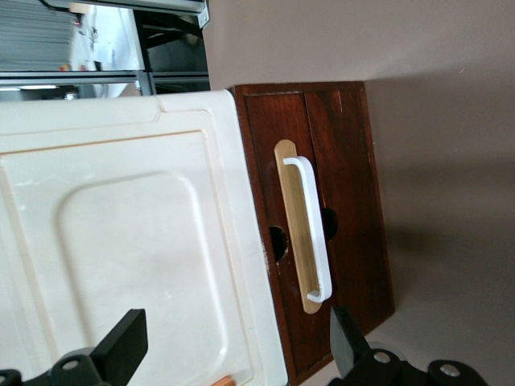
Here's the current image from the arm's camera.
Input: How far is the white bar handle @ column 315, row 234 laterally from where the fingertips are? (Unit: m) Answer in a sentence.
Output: Measured left/right from the fingertips, the white bar handle @ column 315, row 234 sits 0.072 meters to the right.
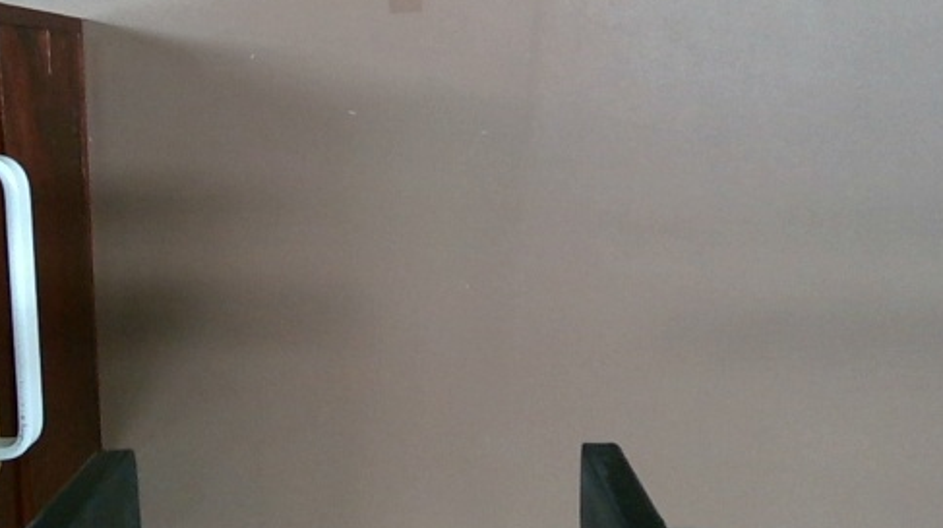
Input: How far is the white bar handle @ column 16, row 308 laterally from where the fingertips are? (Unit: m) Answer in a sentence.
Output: Measured left/right from the fingertips, the white bar handle @ column 16, row 308 sits 0.201 meters to the left.
